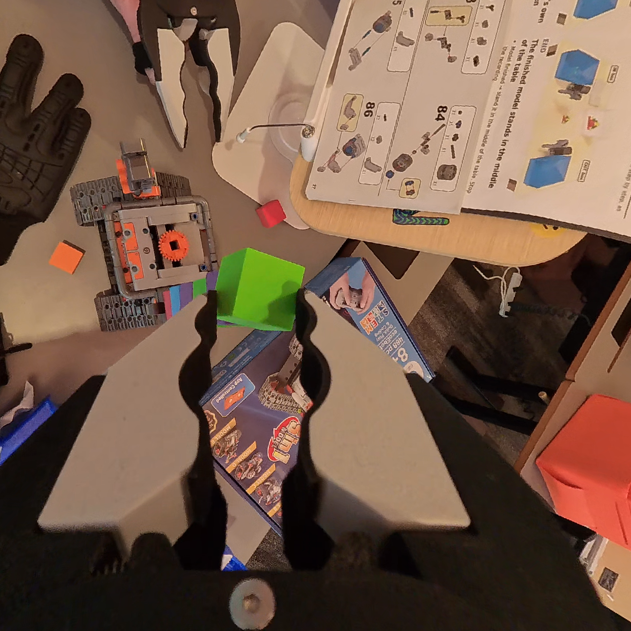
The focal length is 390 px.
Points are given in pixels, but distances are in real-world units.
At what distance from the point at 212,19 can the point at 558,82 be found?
0.302m

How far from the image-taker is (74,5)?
395 millimetres

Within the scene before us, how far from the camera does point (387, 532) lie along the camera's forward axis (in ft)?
0.209

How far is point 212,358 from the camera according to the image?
1.637 ft

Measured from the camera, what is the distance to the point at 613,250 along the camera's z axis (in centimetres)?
236.1

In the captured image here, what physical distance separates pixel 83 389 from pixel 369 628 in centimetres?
7.1

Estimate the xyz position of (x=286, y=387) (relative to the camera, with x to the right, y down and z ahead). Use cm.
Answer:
(-4.3, 9.3, 48.9)

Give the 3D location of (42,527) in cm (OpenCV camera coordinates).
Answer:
(-4.3, 3.3, 5.4)

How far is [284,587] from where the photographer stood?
0.162ft

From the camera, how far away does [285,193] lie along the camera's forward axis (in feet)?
1.754

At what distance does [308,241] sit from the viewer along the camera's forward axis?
1.840 ft

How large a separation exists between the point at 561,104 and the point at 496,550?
359 mm

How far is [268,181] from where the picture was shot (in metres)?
0.520

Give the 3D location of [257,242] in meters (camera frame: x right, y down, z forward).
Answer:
(-0.085, -0.094, 0.521)

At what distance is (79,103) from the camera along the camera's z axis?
1.317ft

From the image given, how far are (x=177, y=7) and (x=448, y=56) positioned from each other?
9.42 inches
